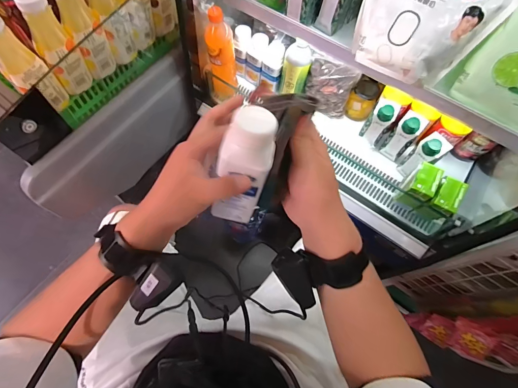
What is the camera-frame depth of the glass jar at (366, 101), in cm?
79.0
